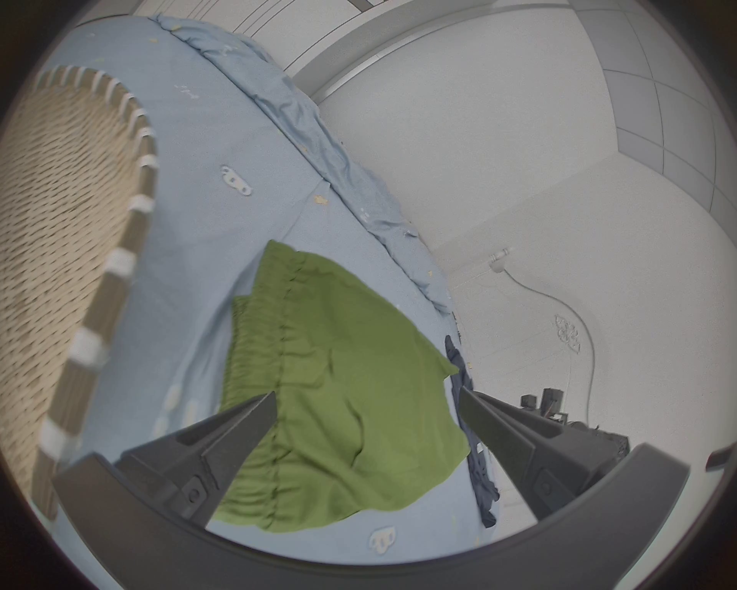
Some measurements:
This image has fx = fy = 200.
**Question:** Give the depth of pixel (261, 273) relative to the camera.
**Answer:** 138 millimetres

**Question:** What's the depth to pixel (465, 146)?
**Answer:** 1185 millimetres

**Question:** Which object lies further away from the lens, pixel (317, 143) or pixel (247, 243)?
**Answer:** Pixel (317, 143)

